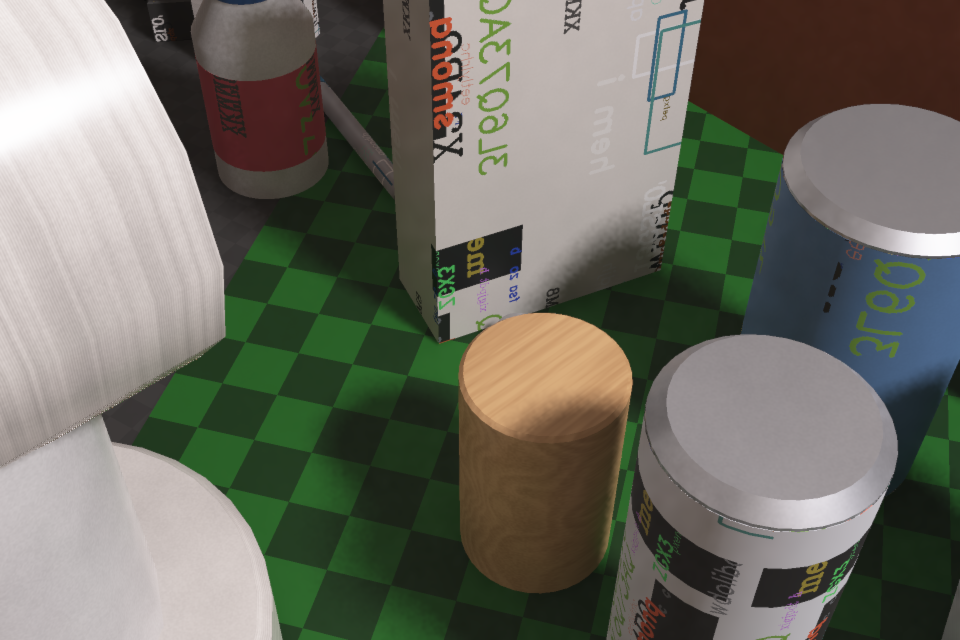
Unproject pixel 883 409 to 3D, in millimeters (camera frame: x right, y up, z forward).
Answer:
(86, -19, 248)

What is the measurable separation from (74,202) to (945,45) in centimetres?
35.3

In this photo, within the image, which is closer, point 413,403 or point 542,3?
point 542,3

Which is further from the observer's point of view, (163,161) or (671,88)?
(671,88)

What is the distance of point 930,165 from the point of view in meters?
0.32

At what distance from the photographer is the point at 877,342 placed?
0.33 metres

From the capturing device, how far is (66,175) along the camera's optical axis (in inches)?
7.54

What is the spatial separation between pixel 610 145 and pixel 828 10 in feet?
0.42

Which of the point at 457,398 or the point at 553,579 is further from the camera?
the point at 457,398

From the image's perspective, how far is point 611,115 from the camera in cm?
39.9

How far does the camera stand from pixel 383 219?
1.612 feet

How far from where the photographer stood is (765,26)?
0.50m

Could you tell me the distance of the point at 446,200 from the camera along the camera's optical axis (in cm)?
39.2

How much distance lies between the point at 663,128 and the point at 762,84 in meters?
0.12

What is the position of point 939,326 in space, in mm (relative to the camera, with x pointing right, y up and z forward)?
(128, -2, 324)

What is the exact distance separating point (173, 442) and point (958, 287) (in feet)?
0.85

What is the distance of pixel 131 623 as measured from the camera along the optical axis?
29.5 centimetres
